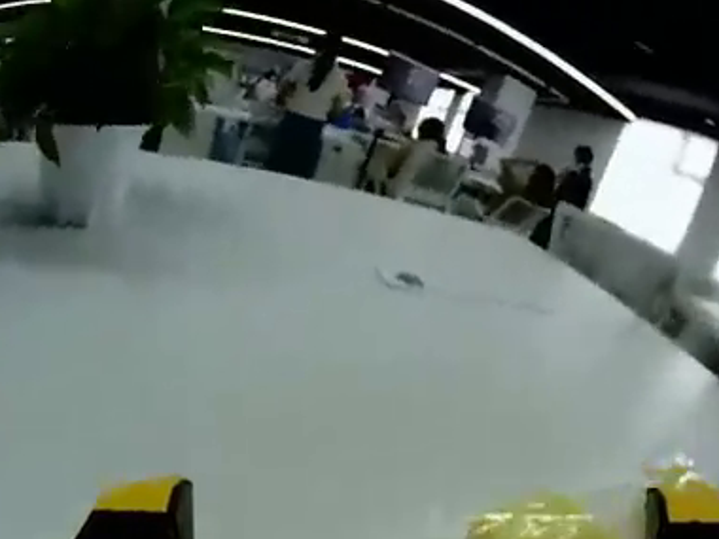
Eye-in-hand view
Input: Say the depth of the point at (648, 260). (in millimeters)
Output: It's about 935 mm away.
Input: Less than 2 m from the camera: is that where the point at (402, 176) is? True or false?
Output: false
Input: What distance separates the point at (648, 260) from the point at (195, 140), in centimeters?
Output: About 291.2 cm apart.
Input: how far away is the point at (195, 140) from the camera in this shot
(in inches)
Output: It's about 108.2 in away.
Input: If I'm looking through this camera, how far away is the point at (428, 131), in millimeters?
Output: It's roughly 2891 mm from the lens.
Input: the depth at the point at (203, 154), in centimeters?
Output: Somewhere near 281.5 cm.
